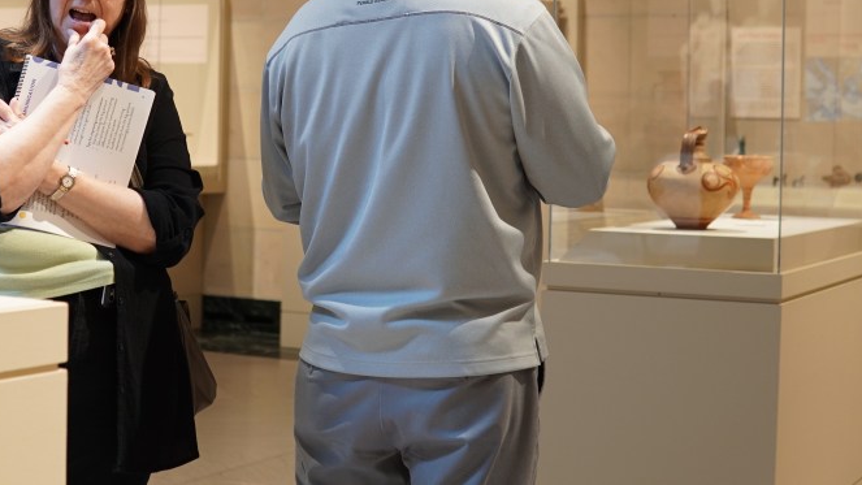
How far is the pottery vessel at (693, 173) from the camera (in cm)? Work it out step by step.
Endpoints: (647, 190), (708, 133)
Actual span ≈ 24.1 cm
Apparent span = sqrt((708 - 647)^2 + (190 - 133)^2) = 83 px
Focal length ≈ 1480 px
Distance = focal length * actual span / apparent span = 1480 * 24.1 / 83 = 429.7 cm
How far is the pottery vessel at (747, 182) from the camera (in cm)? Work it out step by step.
Endpoints: (748, 154), (748, 219)
Actual span ≈ 18.8 cm
Apparent span = 219 - 154 = 65 px
Distance = focal length * actual span / apparent span = 1480 * 18.8 / 65 = 428.1 cm
